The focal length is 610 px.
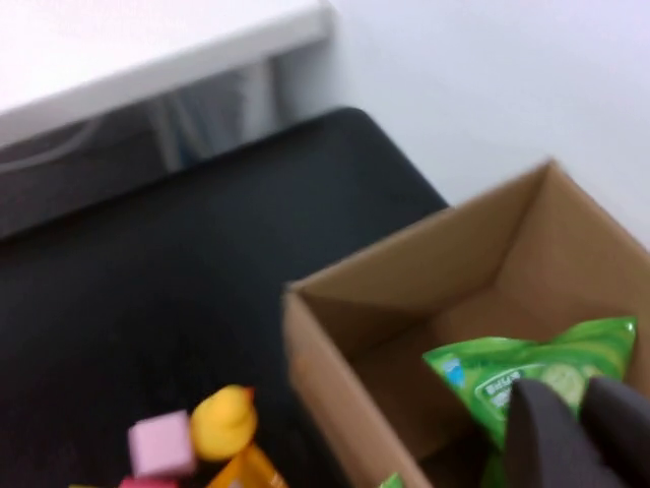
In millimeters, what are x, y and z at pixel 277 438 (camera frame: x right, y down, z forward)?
(-34, 136, 466)

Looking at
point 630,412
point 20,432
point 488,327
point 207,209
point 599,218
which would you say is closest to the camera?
point 630,412

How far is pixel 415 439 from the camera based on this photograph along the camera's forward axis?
0.47m

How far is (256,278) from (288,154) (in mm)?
145

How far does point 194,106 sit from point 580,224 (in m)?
0.47

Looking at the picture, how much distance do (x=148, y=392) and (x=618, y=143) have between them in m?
0.37

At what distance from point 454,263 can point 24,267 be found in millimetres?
360

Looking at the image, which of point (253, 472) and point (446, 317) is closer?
point (253, 472)

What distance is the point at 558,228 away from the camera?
45.1cm

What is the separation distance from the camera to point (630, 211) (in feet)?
1.31

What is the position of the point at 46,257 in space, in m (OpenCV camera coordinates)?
(-0.240, 0.000, 0.538)

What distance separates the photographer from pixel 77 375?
1.586ft

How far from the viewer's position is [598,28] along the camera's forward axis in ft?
1.16

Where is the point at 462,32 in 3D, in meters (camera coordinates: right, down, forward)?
(0.103, -0.167, 0.459)

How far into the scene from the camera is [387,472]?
13.48 inches

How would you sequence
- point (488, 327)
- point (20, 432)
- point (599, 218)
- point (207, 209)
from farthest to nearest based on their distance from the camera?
1. point (207, 209)
2. point (488, 327)
3. point (20, 432)
4. point (599, 218)

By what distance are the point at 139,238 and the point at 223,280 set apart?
0.09m

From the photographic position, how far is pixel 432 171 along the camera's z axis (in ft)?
1.93

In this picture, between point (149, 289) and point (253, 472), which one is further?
point (149, 289)

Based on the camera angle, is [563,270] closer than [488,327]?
Yes

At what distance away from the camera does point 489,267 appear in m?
0.51

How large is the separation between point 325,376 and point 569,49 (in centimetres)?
25.0

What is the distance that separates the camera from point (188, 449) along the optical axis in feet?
1.42
